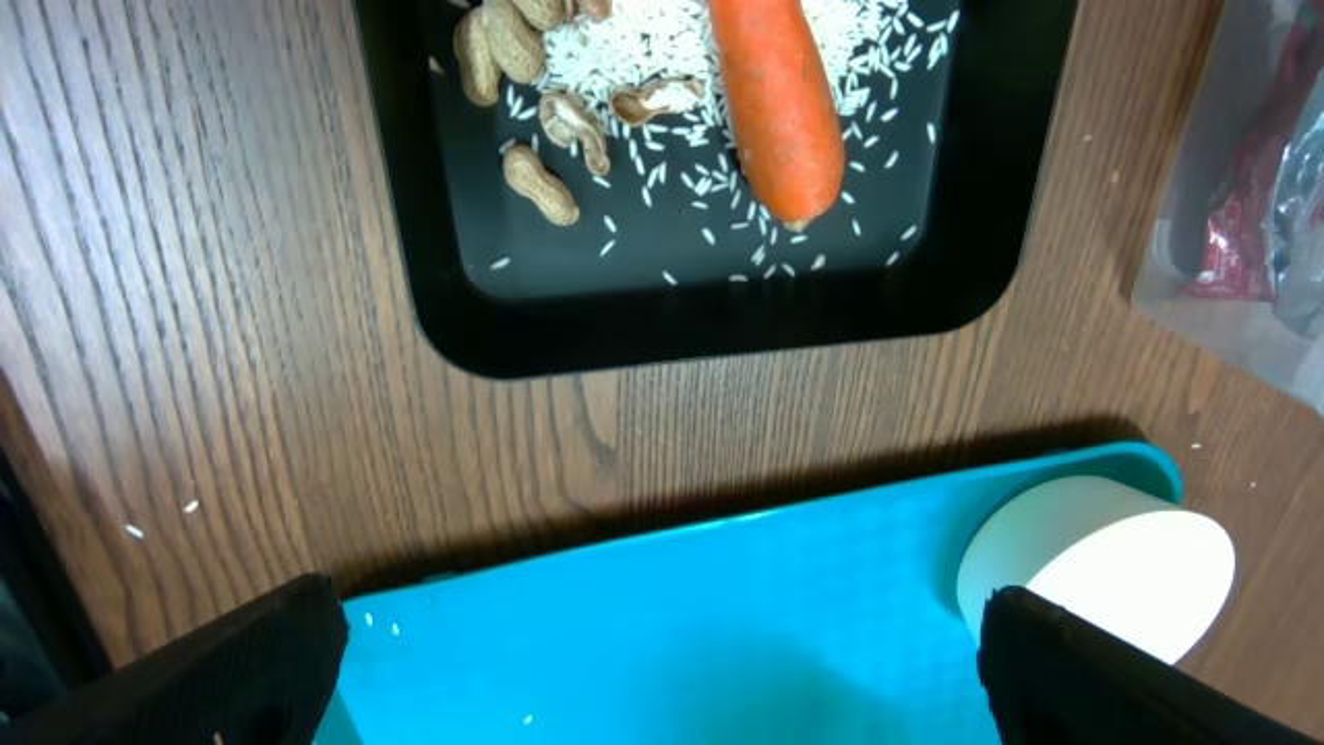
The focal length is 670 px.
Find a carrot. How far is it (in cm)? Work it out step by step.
Location: (778, 92)
Opposite edges: (733, 117), (832, 98)
Span in the image = sqrt((832 - 733)**2 + (117 - 98)**2) = 101 px
Physical span ~ 2.9 cm
Depth = focal length * physical span / span in the image = 670 * 2.9 / 101 = 19.2 cm
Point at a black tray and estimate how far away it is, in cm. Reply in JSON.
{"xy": [586, 313], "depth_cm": 22.9}
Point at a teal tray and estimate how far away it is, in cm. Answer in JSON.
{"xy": [760, 628], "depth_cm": 32.3}
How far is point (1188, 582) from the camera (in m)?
0.297
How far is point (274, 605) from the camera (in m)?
0.080
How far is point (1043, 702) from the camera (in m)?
0.081
